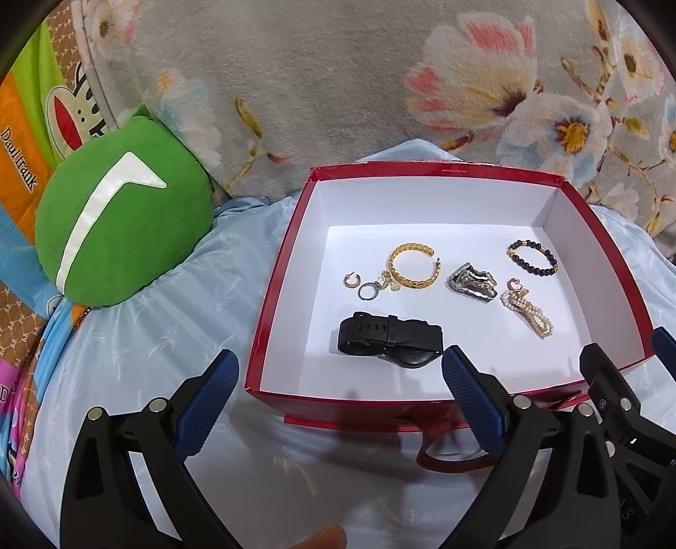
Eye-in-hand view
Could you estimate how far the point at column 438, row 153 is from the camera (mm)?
307 millimeters
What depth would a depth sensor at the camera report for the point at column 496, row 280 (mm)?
252 millimeters
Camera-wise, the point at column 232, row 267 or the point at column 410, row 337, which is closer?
the point at column 410, row 337
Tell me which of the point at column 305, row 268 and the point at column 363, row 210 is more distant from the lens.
the point at column 363, row 210
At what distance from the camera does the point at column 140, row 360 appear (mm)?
236 millimeters
